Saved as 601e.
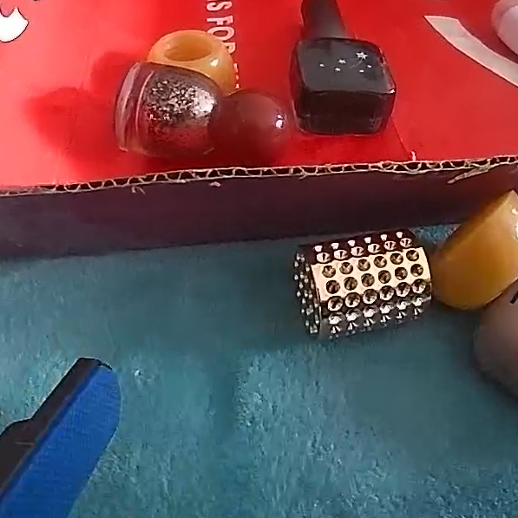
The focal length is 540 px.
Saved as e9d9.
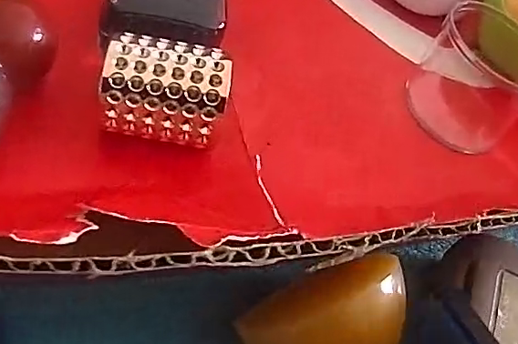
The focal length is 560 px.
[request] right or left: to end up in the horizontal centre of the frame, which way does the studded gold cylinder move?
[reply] right
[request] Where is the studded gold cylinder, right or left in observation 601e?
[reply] right
